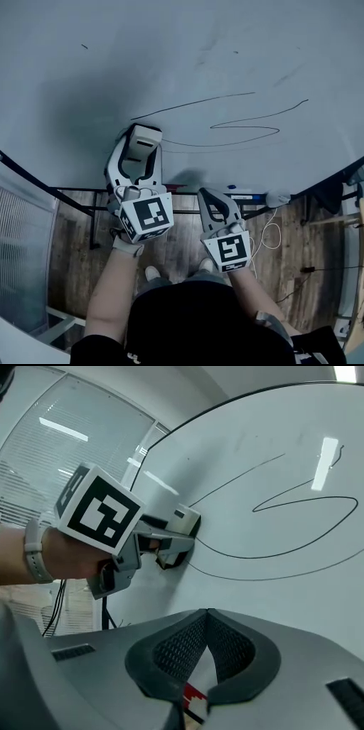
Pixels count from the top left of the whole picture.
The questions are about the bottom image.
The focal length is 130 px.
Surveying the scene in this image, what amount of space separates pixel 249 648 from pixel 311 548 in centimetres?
13.8

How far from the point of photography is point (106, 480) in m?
0.103

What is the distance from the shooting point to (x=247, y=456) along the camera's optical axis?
0.610 feet

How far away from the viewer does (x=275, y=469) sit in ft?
0.478

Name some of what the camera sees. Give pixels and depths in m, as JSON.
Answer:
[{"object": "eraser", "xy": [185, 521], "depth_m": 0.225}]

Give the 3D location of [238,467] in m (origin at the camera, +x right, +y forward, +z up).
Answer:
(0.100, 0.198, 0.155)

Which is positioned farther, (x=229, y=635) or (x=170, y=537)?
(x=170, y=537)

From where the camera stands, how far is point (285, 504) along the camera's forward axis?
132 mm

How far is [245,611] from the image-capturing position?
0.152m

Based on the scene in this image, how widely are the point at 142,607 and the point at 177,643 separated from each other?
316mm

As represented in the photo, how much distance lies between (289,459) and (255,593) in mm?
218

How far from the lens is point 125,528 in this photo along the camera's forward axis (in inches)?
5.23

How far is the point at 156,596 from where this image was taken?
306 millimetres

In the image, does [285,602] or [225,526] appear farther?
[225,526]

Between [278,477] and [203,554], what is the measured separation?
180 mm

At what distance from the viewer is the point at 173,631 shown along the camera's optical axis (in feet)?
0.248

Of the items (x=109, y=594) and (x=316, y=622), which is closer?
(x=316, y=622)

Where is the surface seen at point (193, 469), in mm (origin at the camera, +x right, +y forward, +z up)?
(23, 293, 202)
